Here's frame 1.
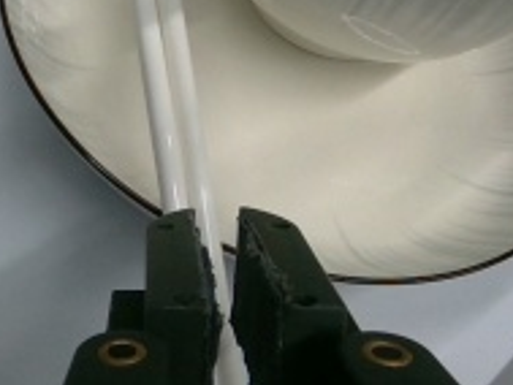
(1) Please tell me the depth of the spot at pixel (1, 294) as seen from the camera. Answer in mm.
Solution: The camera is 143 mm from the spot at pixel (1, 294).
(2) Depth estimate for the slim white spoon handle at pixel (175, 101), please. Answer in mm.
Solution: About 137 mm.
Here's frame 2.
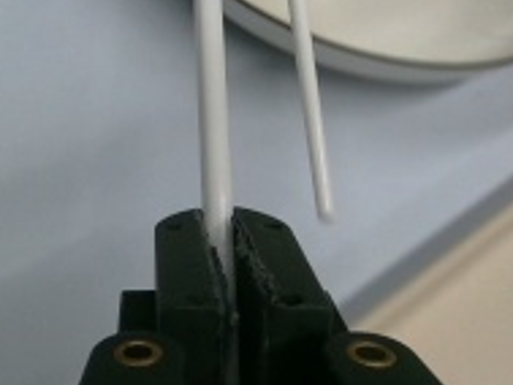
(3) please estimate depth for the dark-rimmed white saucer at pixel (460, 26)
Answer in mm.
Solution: Roughly 241 mm from the viewpoint.
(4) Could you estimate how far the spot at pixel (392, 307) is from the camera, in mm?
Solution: About 179 mm from the camera.
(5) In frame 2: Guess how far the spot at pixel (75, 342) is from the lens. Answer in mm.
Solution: Depth: 153 mm.
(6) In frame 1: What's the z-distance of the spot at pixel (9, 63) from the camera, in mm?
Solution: Roughly 175 mm.
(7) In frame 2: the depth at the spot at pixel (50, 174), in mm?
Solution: Close to 176 mm.
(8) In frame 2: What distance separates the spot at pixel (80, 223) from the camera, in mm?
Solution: The depth is 171 mm.
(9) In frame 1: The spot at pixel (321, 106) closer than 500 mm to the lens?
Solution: Yes.
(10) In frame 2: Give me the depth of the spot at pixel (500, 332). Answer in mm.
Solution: Roughly 186 mm.
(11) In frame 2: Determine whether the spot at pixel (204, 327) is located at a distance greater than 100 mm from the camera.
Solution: No.
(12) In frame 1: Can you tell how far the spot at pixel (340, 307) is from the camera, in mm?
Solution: About 78 mm from the camera.
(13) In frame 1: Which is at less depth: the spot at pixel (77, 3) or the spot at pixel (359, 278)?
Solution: It's the spot at pixel (359, 278).
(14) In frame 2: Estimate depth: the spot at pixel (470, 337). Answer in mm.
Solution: 183 mm from the camera.
